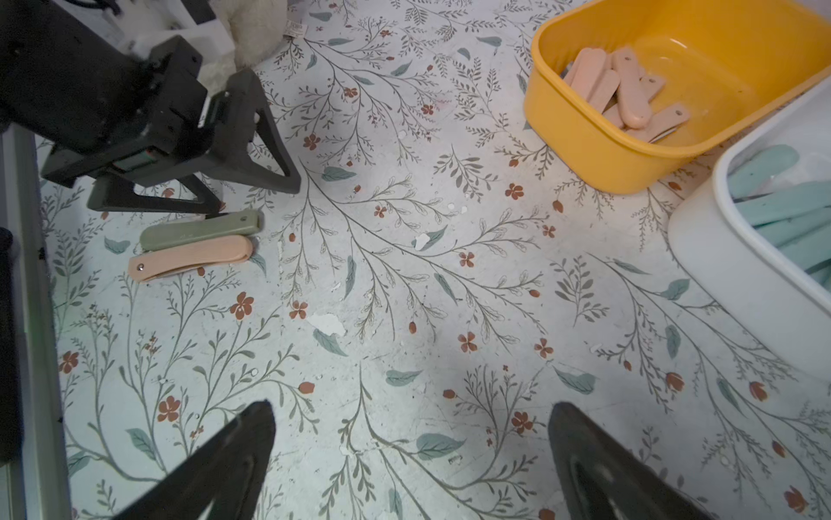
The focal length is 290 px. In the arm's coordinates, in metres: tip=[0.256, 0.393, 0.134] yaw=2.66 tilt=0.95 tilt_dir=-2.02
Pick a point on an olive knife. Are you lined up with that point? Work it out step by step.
Olive knife: pixel (200, 230)
Going straight down, the gripper lands at: (421, 421)
Offset right in the picture ≈ -0.189 m
Offset up in the picture ≈ 0.133 m
Picture right, in the arm's axes = (cos(yaw), sin(yaw)) = (cos(2.66), sin(2.66)) = (-0.886, 0.463)
Picture up, in the arm's axes = (-sin(yaw), cos(yaw)) = (-0.463, -0.886)
Move = offset right × picture right + offset up × picture up = -0.189 × (-0.886, 0.463) + 0.133 × (-0.463, -0.886) = (0.106, -0.205) m
Goal = tip + move = (0.256, 0.393) + (0.106, -0.205) = (0.362, 0.188) m
Distance to move = √(0.106² + (-0.205)²) = 0.231 m
Lined up (within 0.02 m)? 0.231 ≥ 0.02, so no
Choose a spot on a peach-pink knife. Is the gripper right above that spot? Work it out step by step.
Peach-pink knife: pixel (188, 261)
Going straight down, the gripper lands at: (421, 421)
Offset right in the picture ≈ -0.192 m
Offset up in the picture ≈ 0.107 m
Picture right, in the arm's axes = (cos(yaw), sin(yaw)) = (cos(2.66), sin(2.66)) = (-0.886, 0.463)
Picture up, in the arm's axes = (-sin(yaw), cos(yaw)) = (-0.463, -0.886)
Move = offset right × picture right + offset up × picture up = -0.192 × (-0.886, 0.463) + 0.107 × (-0.463, -0.886) = (0.121, -0.184) m
Goal = tip + move = (0.256, 0.393) + (0.121, -0.184) = (0.377, 0.209) m
Distance to move = √(0.121² + (-0.184)²) = 0.220 m
Lined up (within 0.02 m)? 0.220 ≥ 0.02, so no
